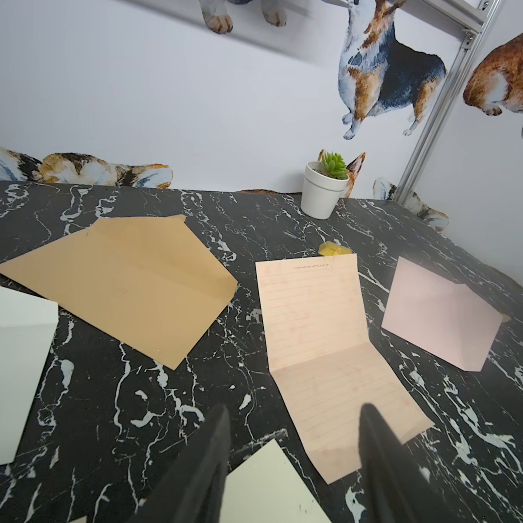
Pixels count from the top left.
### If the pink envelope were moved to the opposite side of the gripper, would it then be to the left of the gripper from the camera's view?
Yes.

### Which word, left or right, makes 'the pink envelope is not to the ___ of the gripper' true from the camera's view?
Left.

